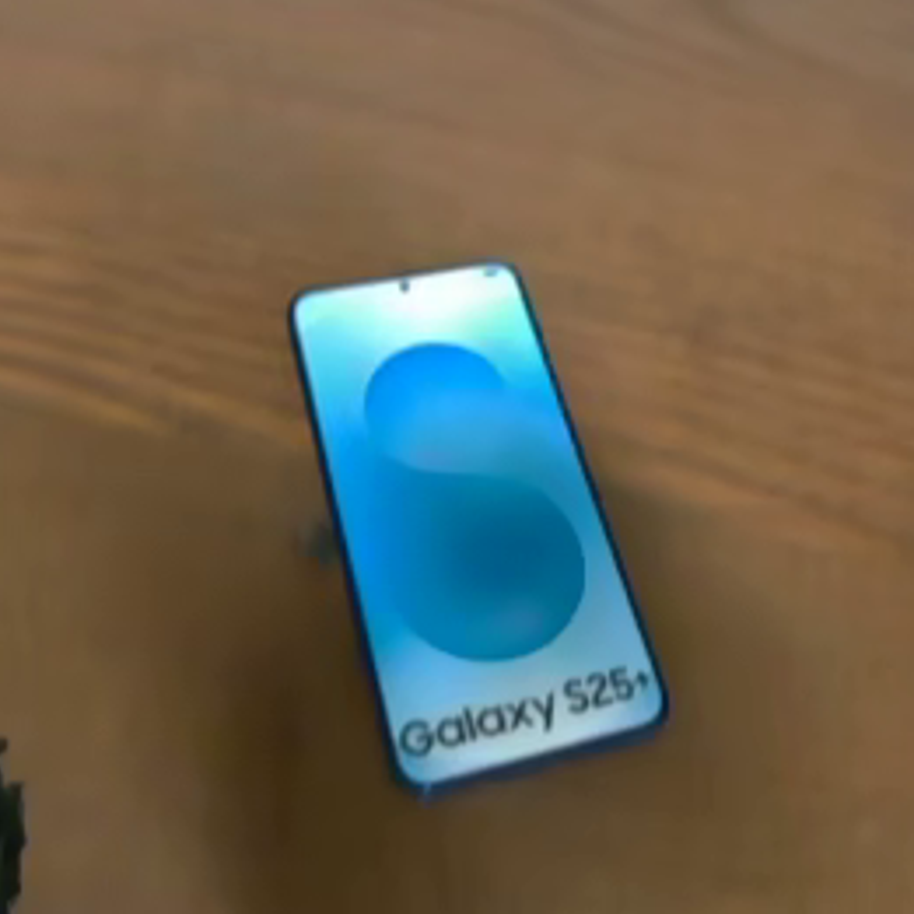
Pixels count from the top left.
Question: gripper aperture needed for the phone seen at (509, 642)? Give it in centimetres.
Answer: Around 7.4 cm, I'd say.

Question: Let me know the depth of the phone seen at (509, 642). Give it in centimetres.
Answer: It's 30.4 cm away.

